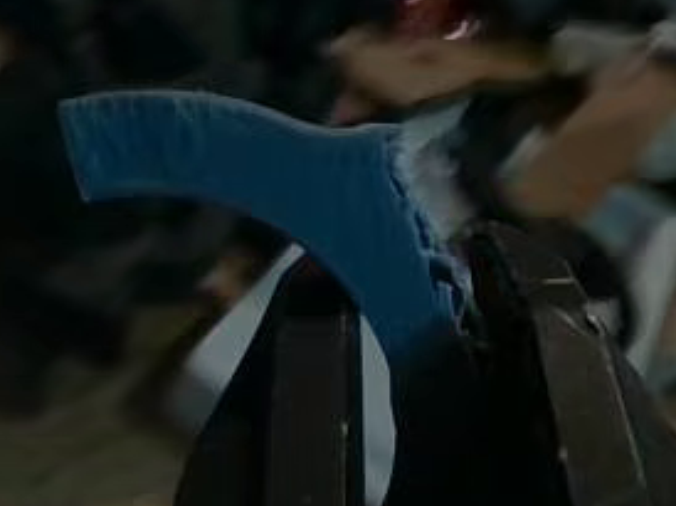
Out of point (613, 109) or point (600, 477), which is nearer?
point (600, 477)

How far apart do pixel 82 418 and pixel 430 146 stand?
147mm

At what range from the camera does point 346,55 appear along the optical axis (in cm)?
36.7

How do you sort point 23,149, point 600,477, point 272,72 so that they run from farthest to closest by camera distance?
1. point 272,72
2. point 23,149
3. point 600,477

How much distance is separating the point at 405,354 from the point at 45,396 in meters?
0.191

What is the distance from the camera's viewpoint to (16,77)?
230 millimetres

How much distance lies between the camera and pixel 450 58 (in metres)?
0.386

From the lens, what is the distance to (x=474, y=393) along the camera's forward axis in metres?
0.087

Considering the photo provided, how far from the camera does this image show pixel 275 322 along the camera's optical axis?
9.0 centimetres

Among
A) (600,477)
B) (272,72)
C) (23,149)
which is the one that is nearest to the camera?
(600,477)

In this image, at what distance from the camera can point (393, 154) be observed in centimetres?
8.6

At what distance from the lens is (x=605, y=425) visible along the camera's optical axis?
76 mm

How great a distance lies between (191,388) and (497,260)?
0.168m

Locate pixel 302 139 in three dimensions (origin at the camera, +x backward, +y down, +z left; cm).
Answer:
(-8.5, -1.0, 0.3)

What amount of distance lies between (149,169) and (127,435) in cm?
18.3

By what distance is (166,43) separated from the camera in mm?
253

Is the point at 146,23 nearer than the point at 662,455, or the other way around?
the point at 662,455

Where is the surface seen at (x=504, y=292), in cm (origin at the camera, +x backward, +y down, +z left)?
(-9.0, 0.3, -1.5)

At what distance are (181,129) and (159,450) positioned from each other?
0.184 meters

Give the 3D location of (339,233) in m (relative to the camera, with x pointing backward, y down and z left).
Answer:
(-0.087, -0.002, 0.000)

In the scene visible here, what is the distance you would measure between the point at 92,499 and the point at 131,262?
5.6 centimetres

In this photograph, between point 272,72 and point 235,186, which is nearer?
point 235,186

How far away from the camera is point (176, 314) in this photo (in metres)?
0.274
